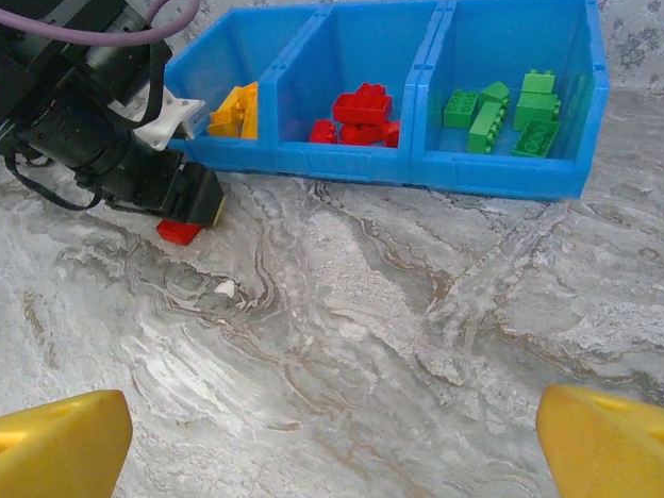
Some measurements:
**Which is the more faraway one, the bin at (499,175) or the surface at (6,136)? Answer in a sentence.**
Of the two, the bin at (499,175) and the surface at (6,136), the farther is the bin at (499,175).

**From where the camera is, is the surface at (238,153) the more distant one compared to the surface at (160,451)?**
Yep

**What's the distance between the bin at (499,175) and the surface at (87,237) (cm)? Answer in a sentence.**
The segment joining the bin at (499,175) and the surface at (87,237) has a length of 45.4 cm.

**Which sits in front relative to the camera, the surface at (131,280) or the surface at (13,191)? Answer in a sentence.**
For the surface at (131,280) versus the surface at (13,191), closer to the camera is the surface at (131,280).

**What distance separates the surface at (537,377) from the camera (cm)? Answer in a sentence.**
The camera is separated from the surface at (537,377) by 29.9 cm.

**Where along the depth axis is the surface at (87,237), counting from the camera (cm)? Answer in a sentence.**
Along the camera's viewing axis, the surface at (87,237) is 48.2 cm out.

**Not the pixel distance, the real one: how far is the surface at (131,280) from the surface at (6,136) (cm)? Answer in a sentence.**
In the real scene, the surface at (131,280) and the surface at (6,136) are separated by 18.1 cm, point to point.

